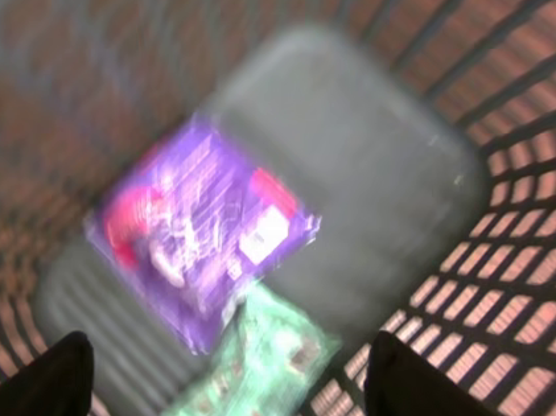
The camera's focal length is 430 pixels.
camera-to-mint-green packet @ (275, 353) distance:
328 mm
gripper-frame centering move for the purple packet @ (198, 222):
Left: 18 mm, then down: 86 mm
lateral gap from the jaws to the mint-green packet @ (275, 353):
Right: 41 mm
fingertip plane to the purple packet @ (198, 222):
218 mm
